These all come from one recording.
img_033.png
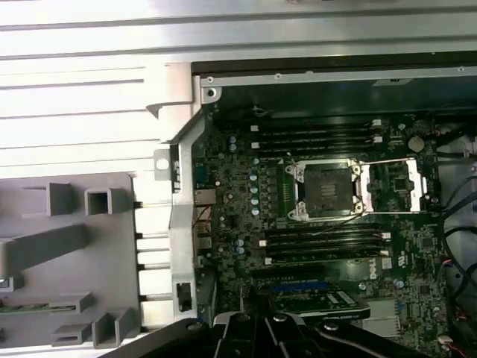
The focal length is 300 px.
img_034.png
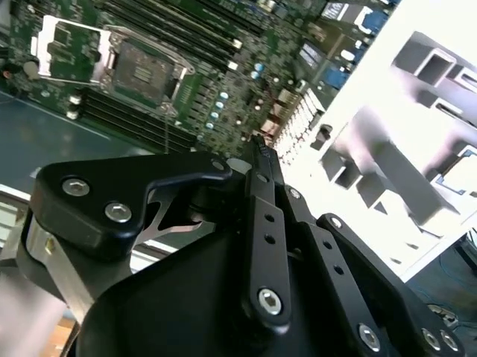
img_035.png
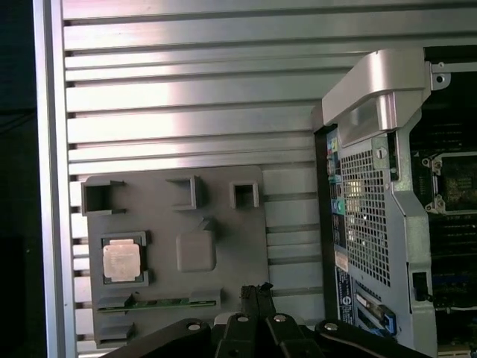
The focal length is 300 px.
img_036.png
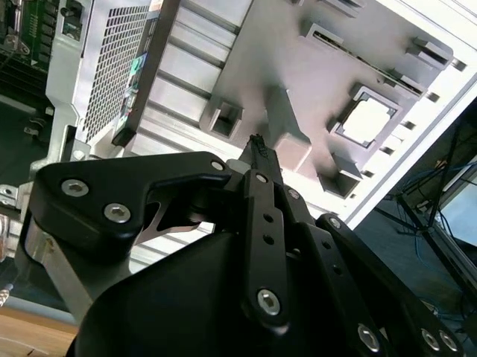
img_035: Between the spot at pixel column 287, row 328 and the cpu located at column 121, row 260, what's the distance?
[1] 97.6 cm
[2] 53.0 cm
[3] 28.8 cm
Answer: [3]
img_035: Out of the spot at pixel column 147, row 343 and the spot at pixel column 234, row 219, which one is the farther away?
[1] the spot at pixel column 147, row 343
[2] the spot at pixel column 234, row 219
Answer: [2]
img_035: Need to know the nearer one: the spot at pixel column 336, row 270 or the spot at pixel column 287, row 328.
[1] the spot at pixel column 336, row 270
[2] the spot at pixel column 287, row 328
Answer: [2]
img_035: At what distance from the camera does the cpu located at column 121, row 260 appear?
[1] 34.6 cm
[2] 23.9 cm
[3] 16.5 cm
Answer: [1]
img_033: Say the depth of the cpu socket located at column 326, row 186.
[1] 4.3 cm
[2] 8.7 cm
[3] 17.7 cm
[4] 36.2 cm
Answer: [4]
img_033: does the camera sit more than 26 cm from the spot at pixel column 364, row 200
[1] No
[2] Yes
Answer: [2]
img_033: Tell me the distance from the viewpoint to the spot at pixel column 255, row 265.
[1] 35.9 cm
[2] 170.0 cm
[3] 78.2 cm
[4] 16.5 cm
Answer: [1]
